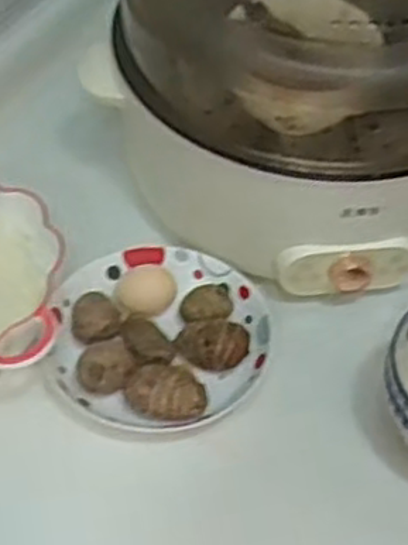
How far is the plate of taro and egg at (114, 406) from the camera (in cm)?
75.2
